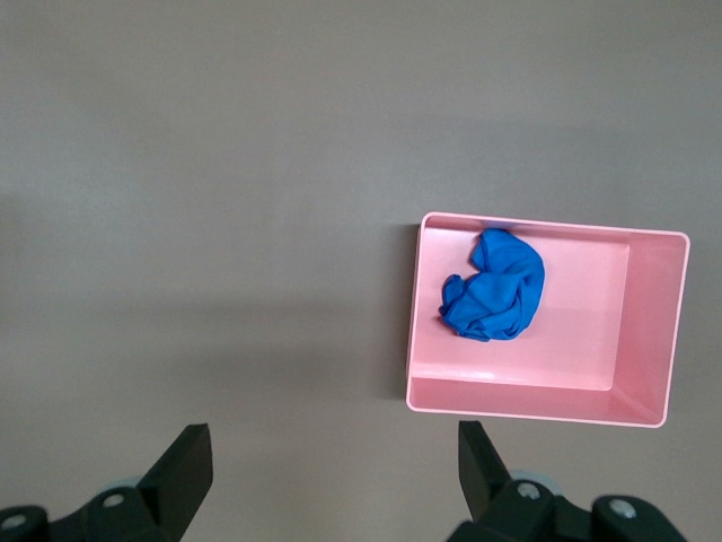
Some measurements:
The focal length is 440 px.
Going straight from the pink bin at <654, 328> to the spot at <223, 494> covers 65 cm.
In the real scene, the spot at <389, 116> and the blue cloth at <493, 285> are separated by 27 cm, point to point.
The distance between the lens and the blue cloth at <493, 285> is 59 cm.
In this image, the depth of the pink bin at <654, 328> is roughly 56 cm.
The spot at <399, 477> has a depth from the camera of 65 cm.
